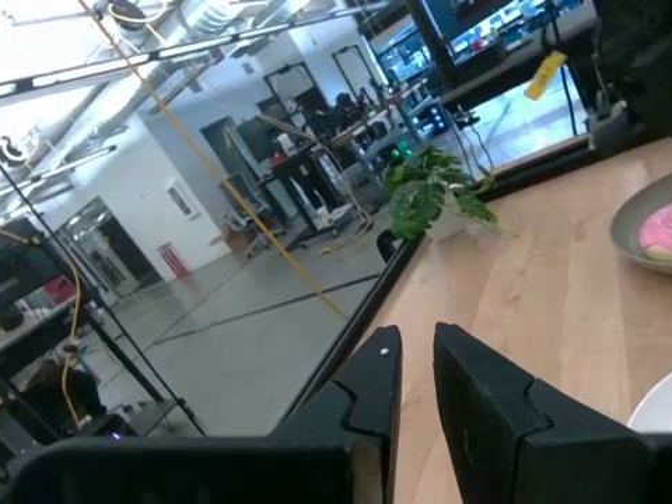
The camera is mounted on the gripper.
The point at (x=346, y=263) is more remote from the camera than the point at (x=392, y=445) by 3.43 m.
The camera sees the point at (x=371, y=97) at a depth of 4.56 m.
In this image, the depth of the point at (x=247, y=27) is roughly 4.78 m.
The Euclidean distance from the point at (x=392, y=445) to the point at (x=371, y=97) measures 4.77 m.
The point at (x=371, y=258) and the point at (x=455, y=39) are 2.26 m apart.
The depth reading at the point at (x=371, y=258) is 3.29 m.
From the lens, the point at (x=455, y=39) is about 1.10 m away.
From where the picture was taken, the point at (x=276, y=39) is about 4.92 m away.
